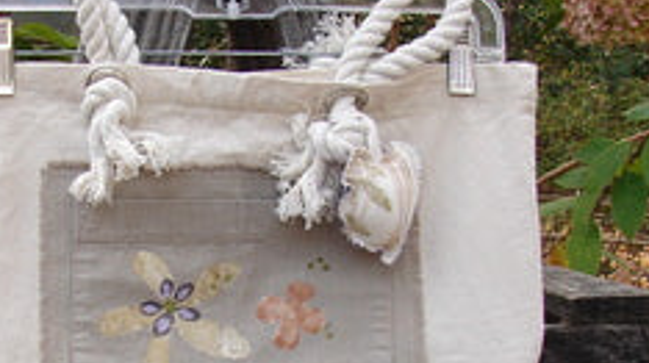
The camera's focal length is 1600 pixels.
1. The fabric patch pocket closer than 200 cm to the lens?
Yep
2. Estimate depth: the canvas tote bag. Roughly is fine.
The canvas tote bag sits about 106 cm away.
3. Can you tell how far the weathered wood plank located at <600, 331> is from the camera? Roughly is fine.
It's roughly 111 cm from the lens.
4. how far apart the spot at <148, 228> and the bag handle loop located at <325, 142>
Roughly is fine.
About 13 cm apart.
